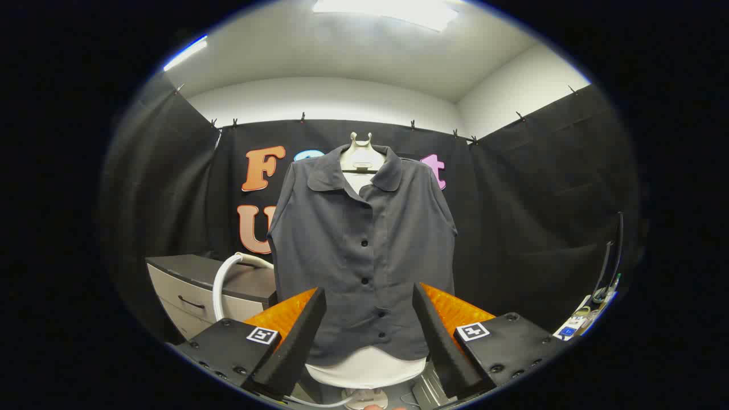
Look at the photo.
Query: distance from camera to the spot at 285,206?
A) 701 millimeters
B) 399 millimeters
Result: B
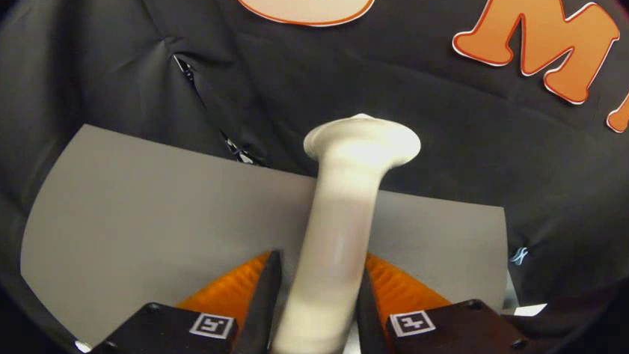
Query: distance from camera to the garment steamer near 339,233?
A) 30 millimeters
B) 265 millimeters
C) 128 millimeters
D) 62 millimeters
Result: C
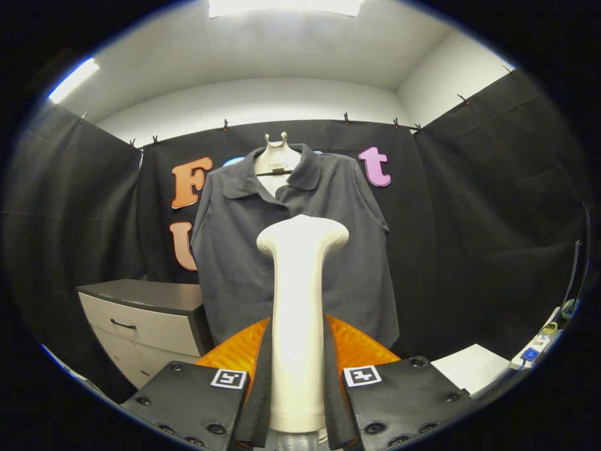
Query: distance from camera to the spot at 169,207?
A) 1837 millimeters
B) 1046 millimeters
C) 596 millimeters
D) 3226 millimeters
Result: B
